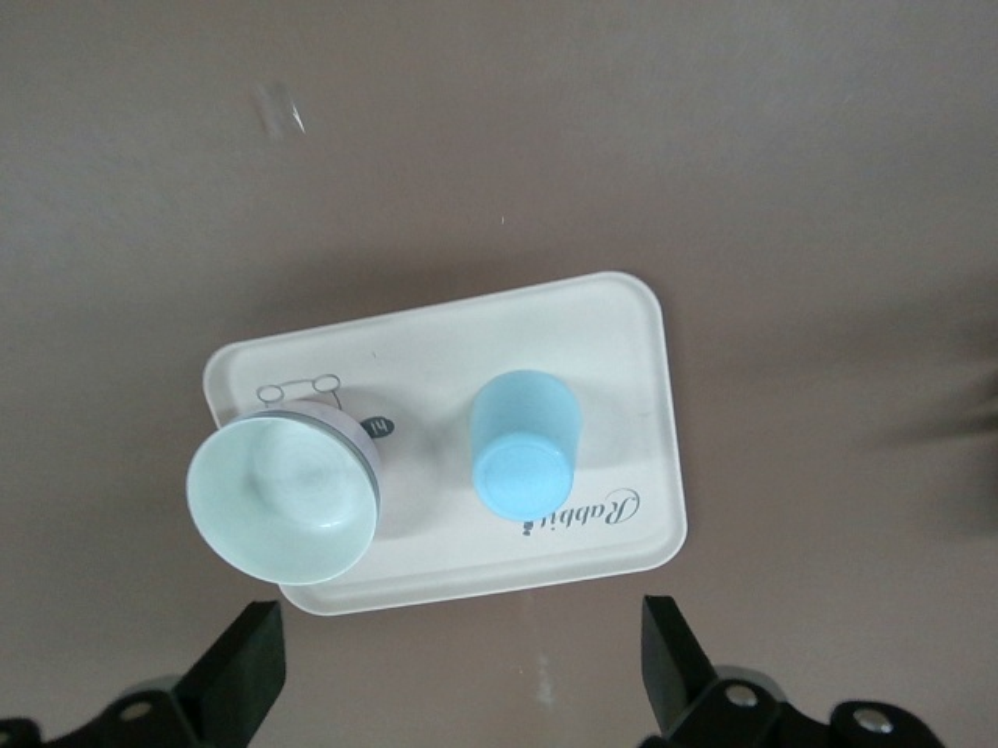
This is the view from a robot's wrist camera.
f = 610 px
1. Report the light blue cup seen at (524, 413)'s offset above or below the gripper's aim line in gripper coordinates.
2.7cm up.
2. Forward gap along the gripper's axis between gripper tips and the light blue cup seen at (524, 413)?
18.8cm.
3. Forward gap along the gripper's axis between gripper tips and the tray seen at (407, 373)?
24.4cm.
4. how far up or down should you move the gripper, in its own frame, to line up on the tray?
4.6cm up.
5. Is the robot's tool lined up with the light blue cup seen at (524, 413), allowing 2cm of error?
No.
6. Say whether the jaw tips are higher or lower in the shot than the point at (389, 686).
Higher.
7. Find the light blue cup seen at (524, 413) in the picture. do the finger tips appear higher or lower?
Lower.
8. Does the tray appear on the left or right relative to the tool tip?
Left.
